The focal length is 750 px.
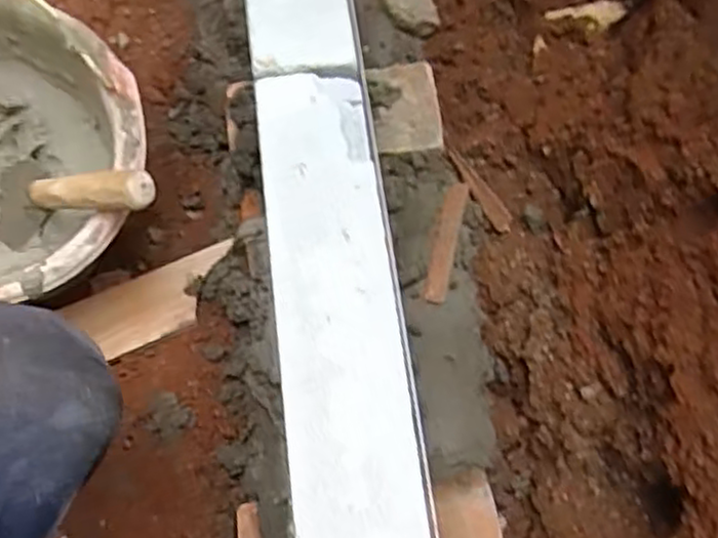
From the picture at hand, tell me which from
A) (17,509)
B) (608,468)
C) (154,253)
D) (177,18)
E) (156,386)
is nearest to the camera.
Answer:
(17,509)

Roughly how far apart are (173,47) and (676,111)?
22.68 inches

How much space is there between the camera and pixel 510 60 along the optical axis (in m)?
0.788

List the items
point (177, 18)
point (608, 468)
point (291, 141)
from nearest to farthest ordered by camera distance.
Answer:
point (291, 141) → point (608, 468) → point (177, 18)

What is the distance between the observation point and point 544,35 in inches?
29.32

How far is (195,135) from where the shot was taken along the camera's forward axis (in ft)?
2.767

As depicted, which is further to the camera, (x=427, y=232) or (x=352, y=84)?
(x=427, y=232)

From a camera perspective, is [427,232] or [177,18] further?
[177,18]

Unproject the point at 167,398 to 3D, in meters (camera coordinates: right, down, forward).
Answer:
(-0.175, 0.118, 0.670)

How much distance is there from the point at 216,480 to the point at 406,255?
27.9 centimetres

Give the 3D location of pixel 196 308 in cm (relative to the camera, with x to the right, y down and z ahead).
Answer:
(-16.3, 4.0, 73.9)

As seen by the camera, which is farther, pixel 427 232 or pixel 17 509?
pixel 427 232

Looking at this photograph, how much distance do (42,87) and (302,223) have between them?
1.332ft

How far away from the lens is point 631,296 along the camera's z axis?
55.5 cm

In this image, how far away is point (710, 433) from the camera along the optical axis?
476 millimetres

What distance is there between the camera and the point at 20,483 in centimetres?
37.9

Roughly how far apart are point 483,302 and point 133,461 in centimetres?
35.8

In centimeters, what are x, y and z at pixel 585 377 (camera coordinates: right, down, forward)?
(18.3, 8.8, 60.9)

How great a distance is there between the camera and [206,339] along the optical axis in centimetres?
72.3

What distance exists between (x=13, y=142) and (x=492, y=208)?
480mm

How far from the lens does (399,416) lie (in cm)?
42.6

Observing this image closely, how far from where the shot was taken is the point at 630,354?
556 mm

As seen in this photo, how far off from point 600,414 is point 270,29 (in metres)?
0.390
